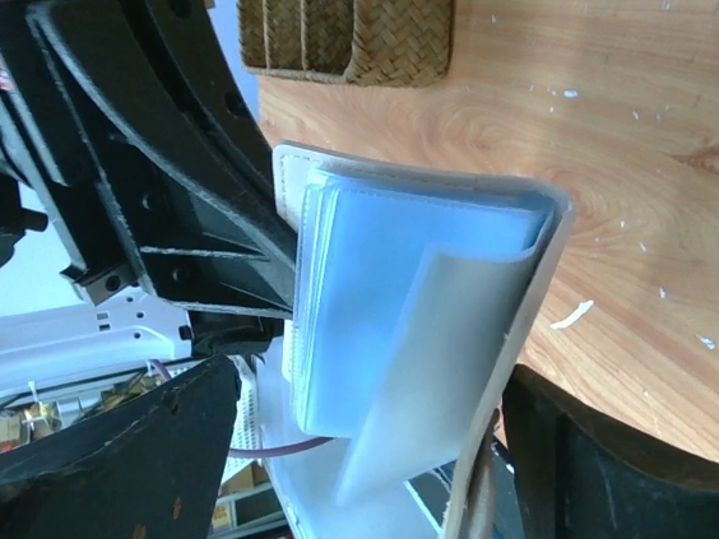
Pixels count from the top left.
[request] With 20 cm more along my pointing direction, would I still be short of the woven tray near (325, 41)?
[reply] yes
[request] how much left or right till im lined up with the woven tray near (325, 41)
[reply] 3.8 cm to the left
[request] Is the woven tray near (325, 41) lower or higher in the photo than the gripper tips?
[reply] higher
